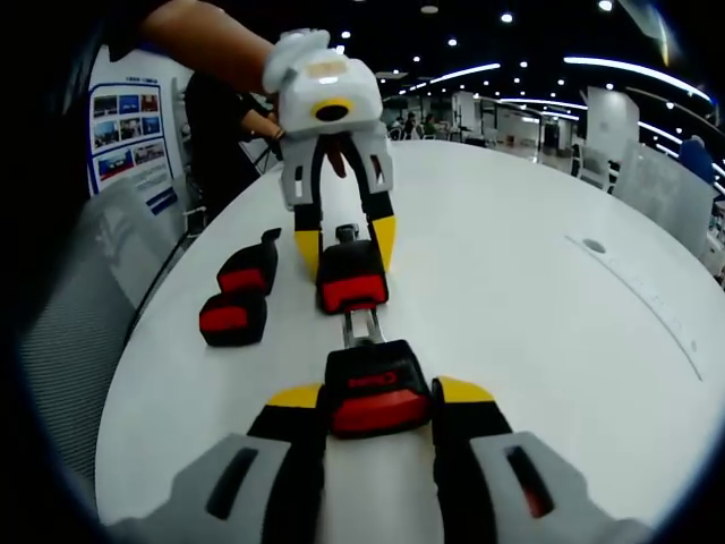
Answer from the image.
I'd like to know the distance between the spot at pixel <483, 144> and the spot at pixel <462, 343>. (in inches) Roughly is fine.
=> 229 in
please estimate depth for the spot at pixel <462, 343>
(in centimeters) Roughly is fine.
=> 15 cm
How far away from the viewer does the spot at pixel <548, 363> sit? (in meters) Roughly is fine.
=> 0.12 m
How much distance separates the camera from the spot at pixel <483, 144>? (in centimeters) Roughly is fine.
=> 442 cm
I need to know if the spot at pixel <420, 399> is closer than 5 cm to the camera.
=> No
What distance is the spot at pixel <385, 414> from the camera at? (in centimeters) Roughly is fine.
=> 9 cm
